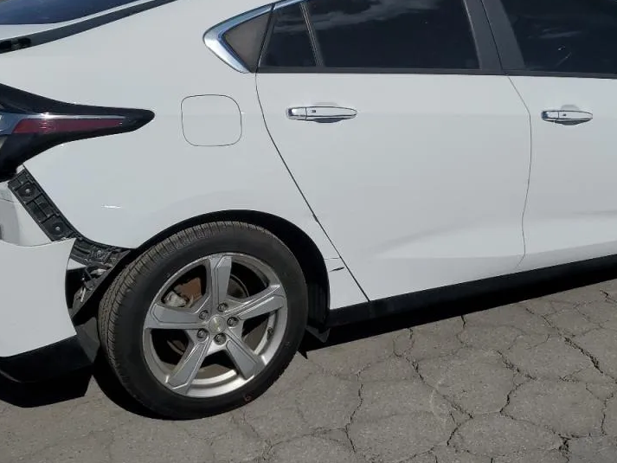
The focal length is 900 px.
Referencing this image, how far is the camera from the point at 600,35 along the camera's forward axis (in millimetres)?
3812

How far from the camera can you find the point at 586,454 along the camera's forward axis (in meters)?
3.07

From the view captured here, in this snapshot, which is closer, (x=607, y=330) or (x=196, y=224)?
(x=196, y=224)

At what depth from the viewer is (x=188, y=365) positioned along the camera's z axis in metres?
3.18

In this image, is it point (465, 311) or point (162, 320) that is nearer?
point (162, 320)

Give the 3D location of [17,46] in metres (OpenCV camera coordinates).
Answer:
(-0.93, -0.60, 2.92)

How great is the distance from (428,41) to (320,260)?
94cm

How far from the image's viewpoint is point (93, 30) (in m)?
3.02

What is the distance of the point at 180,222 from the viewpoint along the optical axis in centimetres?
294

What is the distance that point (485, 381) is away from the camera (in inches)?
139

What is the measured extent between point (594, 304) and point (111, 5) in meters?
2.56

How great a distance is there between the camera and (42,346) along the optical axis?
2942 millimetres

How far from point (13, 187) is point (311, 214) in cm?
99

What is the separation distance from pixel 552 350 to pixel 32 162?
2.24 m

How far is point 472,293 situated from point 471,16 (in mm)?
1118

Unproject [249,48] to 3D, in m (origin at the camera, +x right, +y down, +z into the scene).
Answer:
(-0.20, -0.63, 3.09)

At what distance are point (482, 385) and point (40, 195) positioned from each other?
5.94ft

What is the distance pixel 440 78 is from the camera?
336 cm

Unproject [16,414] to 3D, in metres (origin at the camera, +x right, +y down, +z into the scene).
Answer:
(-1.06, 0.66, 3.36)

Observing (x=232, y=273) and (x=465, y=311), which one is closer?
(x=232, y=273)

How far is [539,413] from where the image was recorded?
332cm
